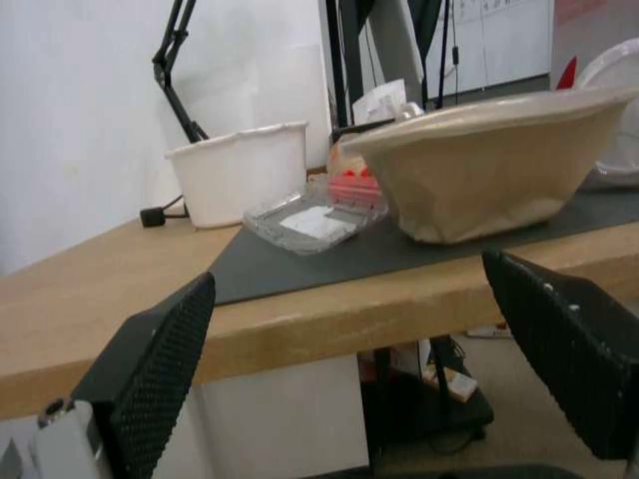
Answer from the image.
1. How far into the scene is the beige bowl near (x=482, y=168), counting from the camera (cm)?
20.0 centimetres
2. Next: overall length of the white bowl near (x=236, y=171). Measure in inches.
7.2 inches
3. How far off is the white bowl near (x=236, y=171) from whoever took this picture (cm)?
44.1 centimetres
